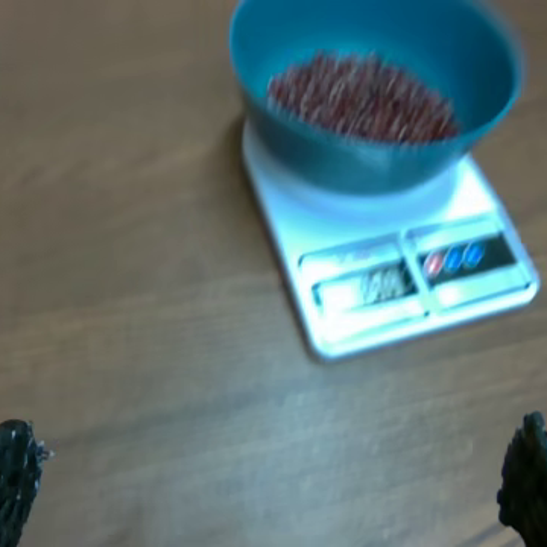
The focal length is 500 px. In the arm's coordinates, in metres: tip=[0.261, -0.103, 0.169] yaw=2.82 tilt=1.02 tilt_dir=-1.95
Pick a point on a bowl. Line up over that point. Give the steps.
Bowl: pixel (369, 152)
Spot straight below the gripper: (247, 529)
Offset right in the image: about 0.050 m
Offset up in the image: about 0.156 m
Image right, in the arm's axes = (cos(yaw), sin(yaw)) = (cos(2.82), sin(2.82)) = (-0.949, 0.316)
Image up, in the arm's axes = (-sin(yaw), cos(yaw)) = (-0.316, -0.949)
Move = offset right * image right + offset up * image up = 0.050 * (-0.949, 0.316) + 0.156 * (-0.316, -0.949) = (-0.097, -0.132) m
Goal = tip + move = (0.261, -0.103) + (-0.097, -0.132) = (0.164, -0.235) m
Distance to move = sqrt((-0.097)^2 + (-0.132)^2) = 0.164 m
Lined up before moving (within 0.02 m)? 0.164 >= 0.02, so no
